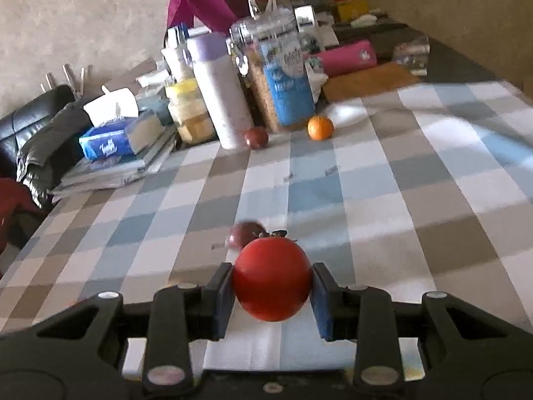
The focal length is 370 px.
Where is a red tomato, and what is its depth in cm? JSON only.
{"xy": [272, 271], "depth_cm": 12.6}
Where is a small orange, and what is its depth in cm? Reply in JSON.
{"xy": [321, 127], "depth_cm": 53.2}
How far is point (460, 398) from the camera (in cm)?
4.6
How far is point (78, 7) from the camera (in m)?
1.55
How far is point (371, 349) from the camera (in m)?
0.06
